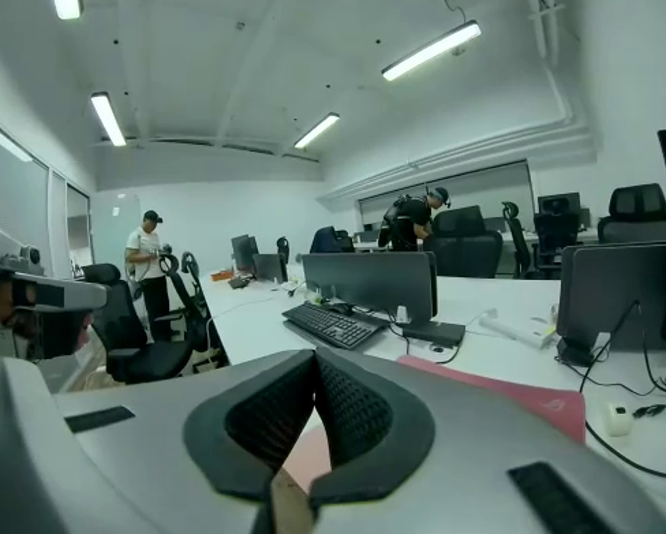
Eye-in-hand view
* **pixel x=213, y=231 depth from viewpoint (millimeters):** 3541
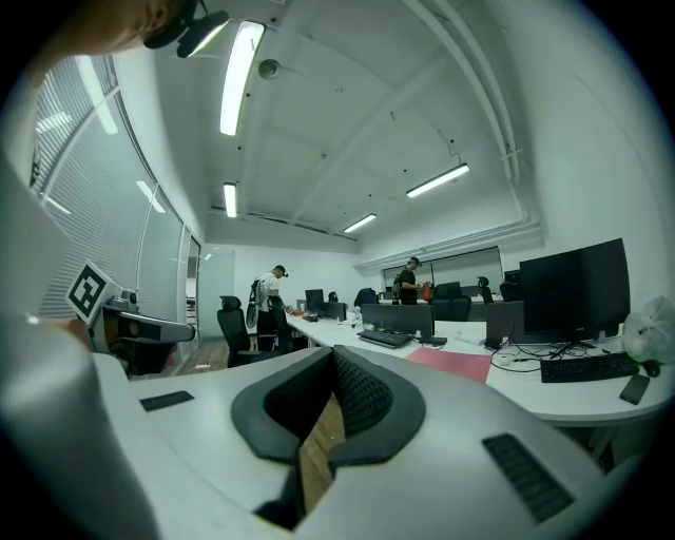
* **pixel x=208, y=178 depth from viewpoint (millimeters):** 2712
